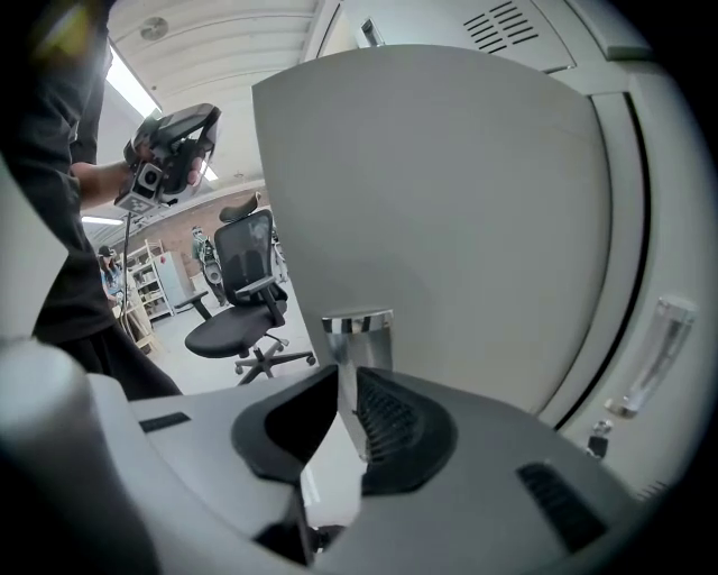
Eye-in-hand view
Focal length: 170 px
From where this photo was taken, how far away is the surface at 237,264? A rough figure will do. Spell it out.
One hundred one centimetres.
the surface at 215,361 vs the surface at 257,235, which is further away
The surface at 215,361.
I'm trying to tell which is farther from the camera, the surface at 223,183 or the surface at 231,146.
The surface at 223,183.
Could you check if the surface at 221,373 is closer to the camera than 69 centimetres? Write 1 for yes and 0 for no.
0
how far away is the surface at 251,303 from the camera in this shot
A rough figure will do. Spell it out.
One hundred six centimetres.
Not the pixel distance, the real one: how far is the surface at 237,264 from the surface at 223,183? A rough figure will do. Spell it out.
Three hundred ninety-seven centimetres.
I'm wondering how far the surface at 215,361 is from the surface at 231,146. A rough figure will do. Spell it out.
Three hundred fifty-two centimetres.
